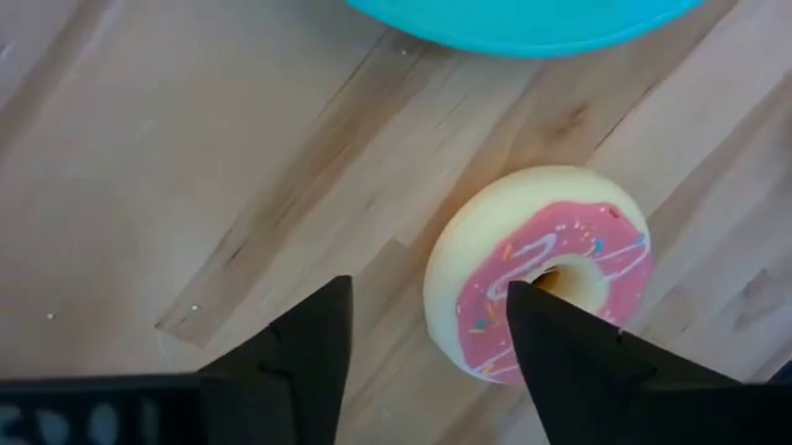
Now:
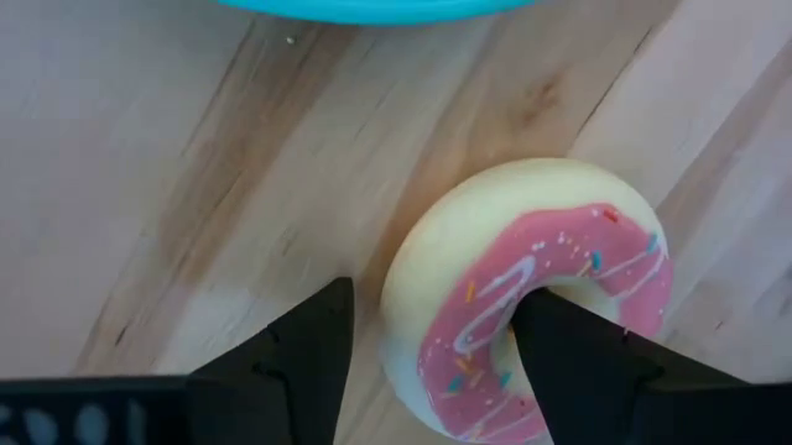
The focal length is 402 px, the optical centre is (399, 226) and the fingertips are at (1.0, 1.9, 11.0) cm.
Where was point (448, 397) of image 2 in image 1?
[475, 332]
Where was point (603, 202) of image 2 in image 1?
[609, 202]
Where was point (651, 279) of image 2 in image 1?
[635, 267]
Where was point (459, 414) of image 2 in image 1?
[479, 349]
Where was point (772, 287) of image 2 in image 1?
[732, 301]
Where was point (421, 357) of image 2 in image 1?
[460, 297]
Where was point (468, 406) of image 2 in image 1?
[486, 344]
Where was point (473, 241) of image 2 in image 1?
[510, 218]
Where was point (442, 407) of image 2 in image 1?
[467, 341]
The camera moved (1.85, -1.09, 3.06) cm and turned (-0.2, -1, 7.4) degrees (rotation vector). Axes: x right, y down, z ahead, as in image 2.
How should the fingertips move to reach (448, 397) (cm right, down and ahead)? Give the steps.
In image 1: (475, 332)
Lens distortion: small
With the camera's turn undone = (475, 332) rotated by (0.2, 1, -7.4) degrees = (495, 320)
Shift in y = 320 - 397 = -77 px
Pixels from centre = 320 - 226 = 94 px
Depth = (focal length * move down - pixels from centre * move ahead) / shift = (402 * (-1.09) - 94 * 3.06) / (-77) = (-438.18 - 287.64) / (-77) = -725.82 / (-77) = 9.4 cm
Right of the camera = (x - centre x) * depth / focal length = (448 - 399) * 9.4 / 402 = 1.1 cm
Down from the camera = (y - centre y) * depth / focal length = (397 - 226) * 9.4 / 402 = 4.0 cm
Offset = (right, down, depth) - fingertips = (1.1, 4.0, 9.4) - (1.0, 1.9, 11.0) = (0.1, 2.1, -1.6) cm
Would the fingertips close on that exact spot? maybe
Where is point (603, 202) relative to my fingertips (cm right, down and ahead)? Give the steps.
In image 1: (609, 202)
Lens distortion: small
With the camera's turn undone = (609, 202) rotated by (0.2, 1, -7.4) degrees = (613, 173)
Shift in y = 173 - 202 = -29 px
Pixels from centre = 173 - 226 = -53 px
Depth = (focal length * move down - pixels from centre * move ahead) / shift = (402 * (-1.09) - (-53) * 3.06) / (-29) = (-438.18 - (-162.18)) / (-29) = -276 / (-29) = 9.5 cm
Right of the camera = (x - centre x) * depth / focal length = (603 - 399) * 9.5 / 402 = 4.8 cm
Down from the camera = (y - centre y) * depth / focal length = (202 - 226) * 9.5 / 402 = -0.6 cm
Offset = (right, down, depth) - fingertips = (4.8, -0.6, 9.5) - (1.0, 1.9, 11.0) = (3.8, -2.5, -1.5) cm
Would the fingertips close on that exact spot? no
